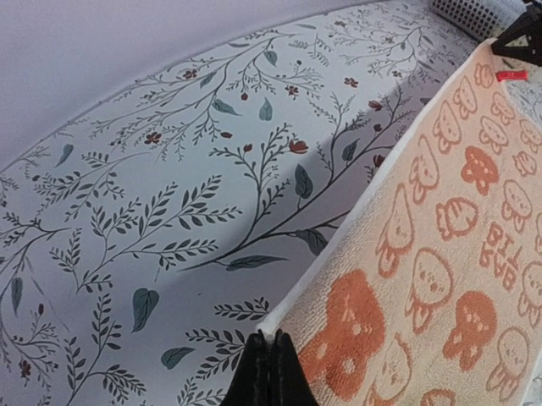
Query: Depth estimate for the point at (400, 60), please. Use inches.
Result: 12.8
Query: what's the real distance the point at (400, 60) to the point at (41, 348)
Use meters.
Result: 0.484
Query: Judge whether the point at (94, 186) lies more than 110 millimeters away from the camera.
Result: yes
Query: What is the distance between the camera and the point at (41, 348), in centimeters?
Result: 14.6
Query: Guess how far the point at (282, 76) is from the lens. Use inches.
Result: 11.3
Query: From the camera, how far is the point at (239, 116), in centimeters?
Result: 25.5
